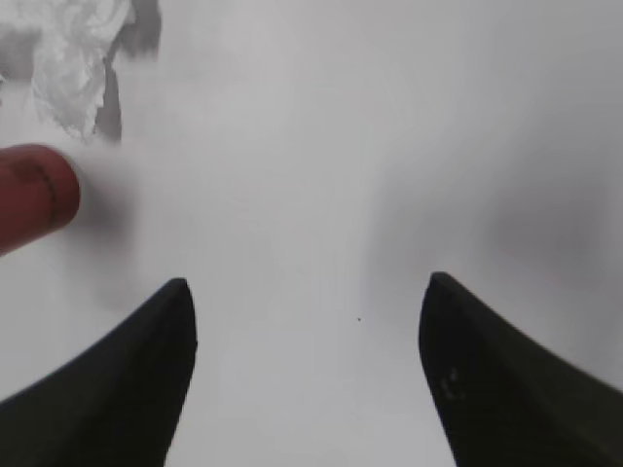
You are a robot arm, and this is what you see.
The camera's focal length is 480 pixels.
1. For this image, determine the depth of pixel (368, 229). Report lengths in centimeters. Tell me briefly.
Approximately 28.0 cm.
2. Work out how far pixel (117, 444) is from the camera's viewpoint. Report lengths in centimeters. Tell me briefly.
It's 7.6 cm away.
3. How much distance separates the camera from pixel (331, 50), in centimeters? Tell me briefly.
Maybe 25.6 cm.
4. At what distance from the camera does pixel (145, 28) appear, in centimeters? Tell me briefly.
Roughly 26.4 cm.
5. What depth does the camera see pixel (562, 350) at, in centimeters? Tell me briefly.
Depth: 28.5 cm.
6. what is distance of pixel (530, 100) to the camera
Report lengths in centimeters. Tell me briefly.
Pixel (530, 100) sits about 25.0 cm away.
